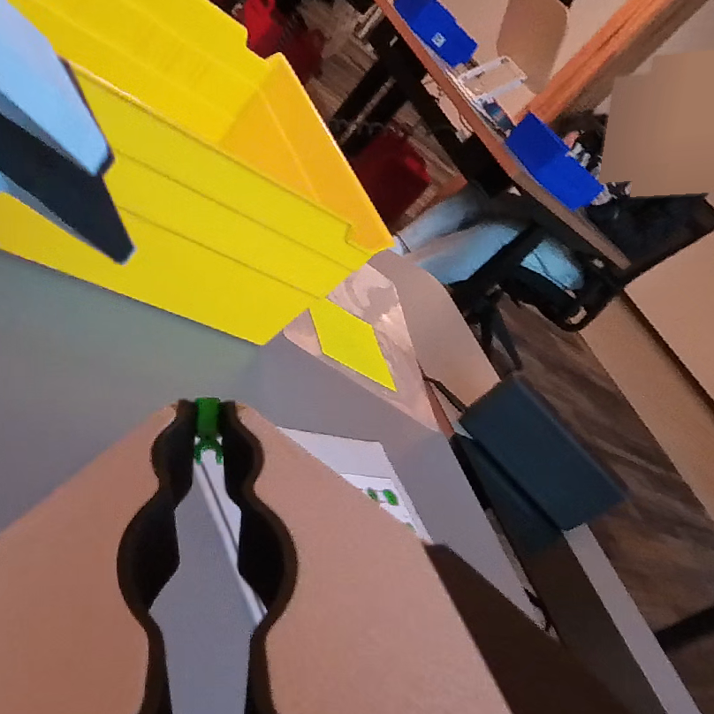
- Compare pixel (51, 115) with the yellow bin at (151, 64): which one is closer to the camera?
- pixel (51, 115)
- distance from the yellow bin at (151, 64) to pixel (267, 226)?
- 20.0 cm
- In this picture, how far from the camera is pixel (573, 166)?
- 234.9 cm
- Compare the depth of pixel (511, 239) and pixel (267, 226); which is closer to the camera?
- pixel (267, 226)
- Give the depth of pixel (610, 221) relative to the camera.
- 274.4 cm
